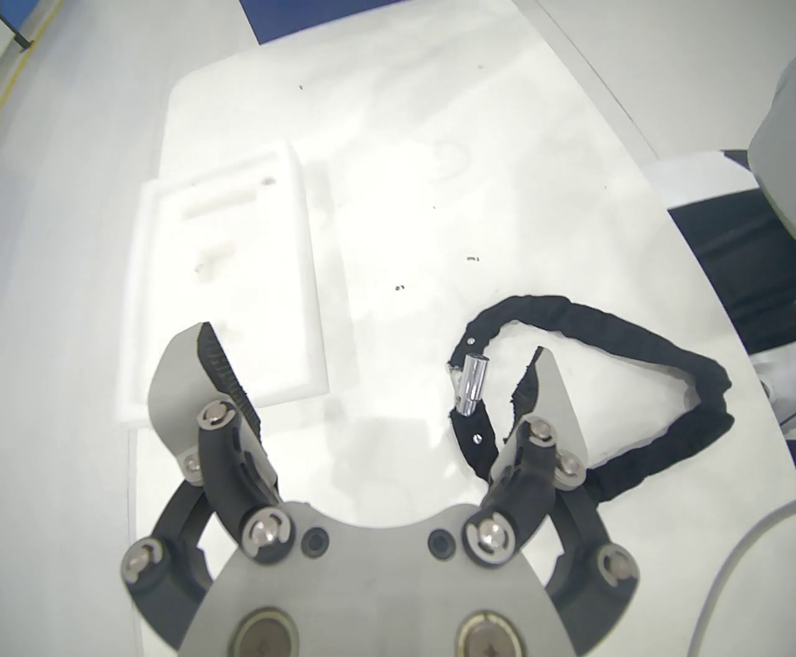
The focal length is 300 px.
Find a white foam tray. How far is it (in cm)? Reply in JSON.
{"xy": [222, 247], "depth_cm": 32.7}
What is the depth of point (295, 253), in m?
0.31
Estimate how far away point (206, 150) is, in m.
0.42
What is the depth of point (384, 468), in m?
0.26
